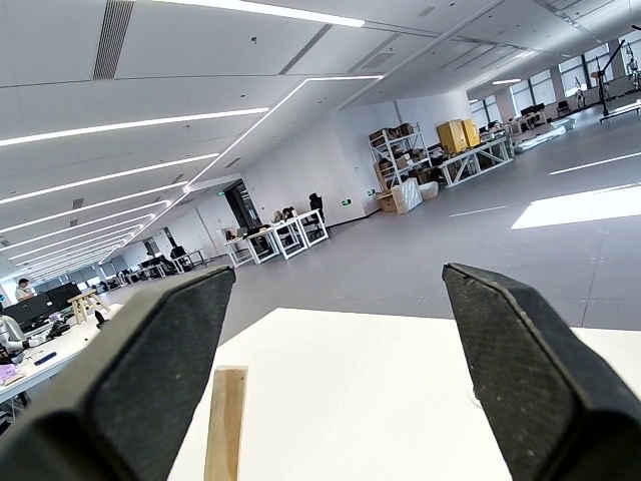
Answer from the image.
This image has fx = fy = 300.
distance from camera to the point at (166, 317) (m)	0.064
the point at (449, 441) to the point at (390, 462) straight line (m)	0.064
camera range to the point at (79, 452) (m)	0.051
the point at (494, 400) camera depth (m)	0.073
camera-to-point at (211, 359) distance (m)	0.088
